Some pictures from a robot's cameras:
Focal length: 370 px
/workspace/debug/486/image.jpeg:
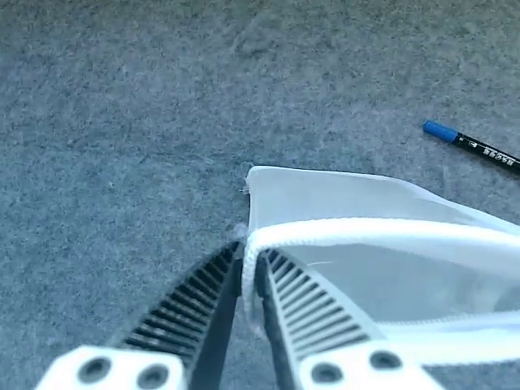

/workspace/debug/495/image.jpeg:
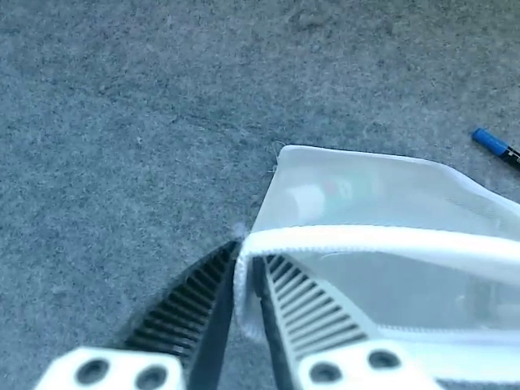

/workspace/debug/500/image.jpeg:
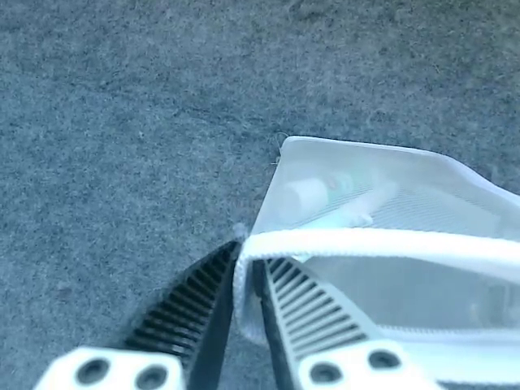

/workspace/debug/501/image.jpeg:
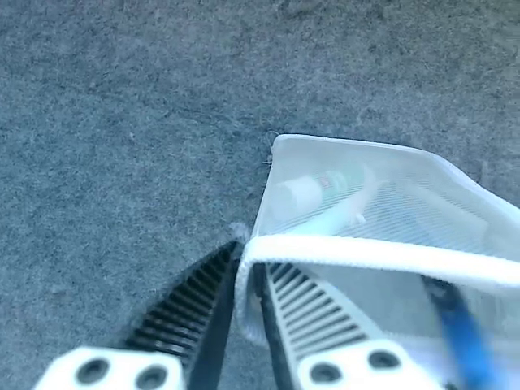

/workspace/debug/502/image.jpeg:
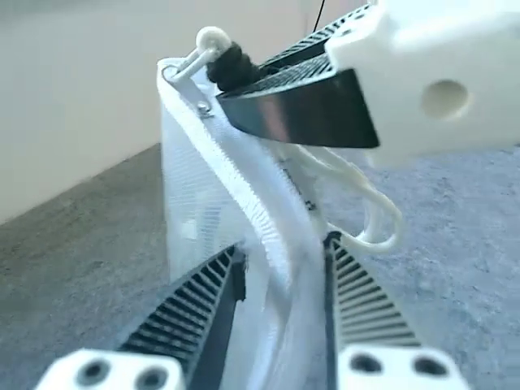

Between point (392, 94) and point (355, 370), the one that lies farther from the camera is point (392, 94).
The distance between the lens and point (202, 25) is 0.535 m.
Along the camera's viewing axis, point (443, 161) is 0.460 m out.
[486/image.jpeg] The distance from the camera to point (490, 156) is 0.297 m.
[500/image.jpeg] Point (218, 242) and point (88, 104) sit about 0.148 m from each other.
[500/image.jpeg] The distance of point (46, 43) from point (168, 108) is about 0.113 m.
